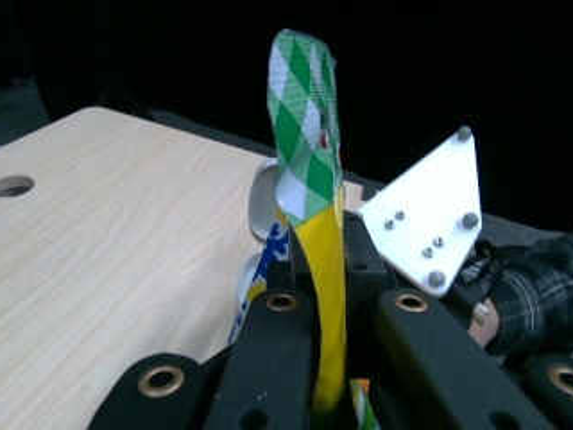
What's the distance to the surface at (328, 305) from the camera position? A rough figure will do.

0.07 m.

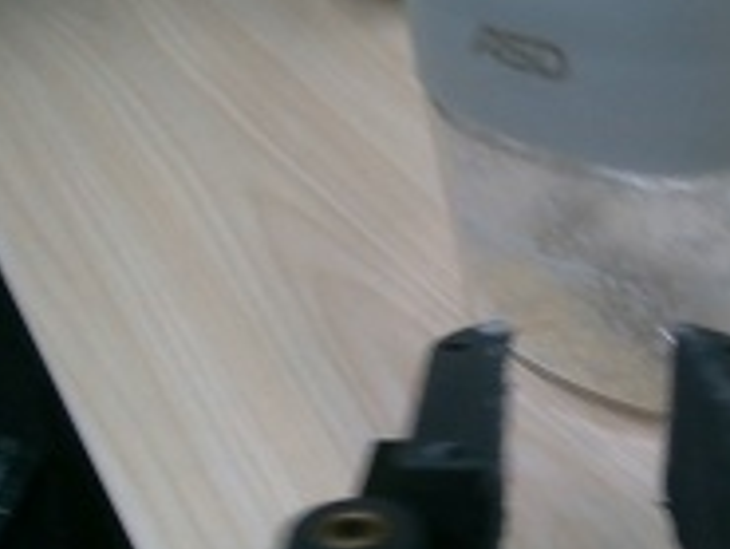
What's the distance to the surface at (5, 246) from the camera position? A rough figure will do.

0.26 m.

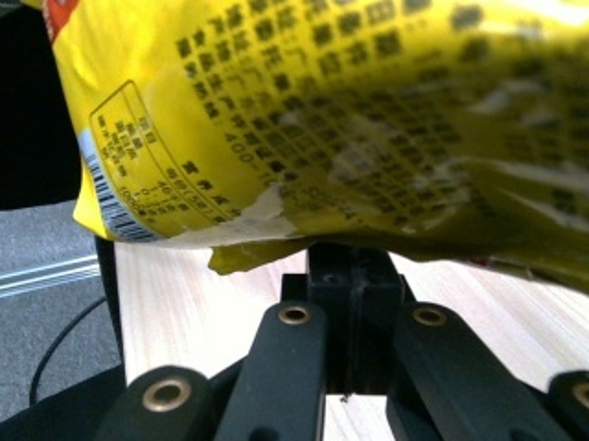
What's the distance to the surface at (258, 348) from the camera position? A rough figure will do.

0.06 m.

